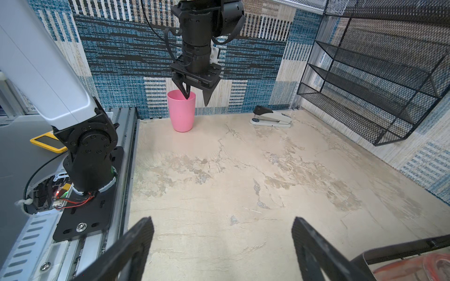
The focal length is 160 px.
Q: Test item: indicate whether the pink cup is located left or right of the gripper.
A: left
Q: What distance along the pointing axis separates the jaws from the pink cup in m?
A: roughly 0.368 m
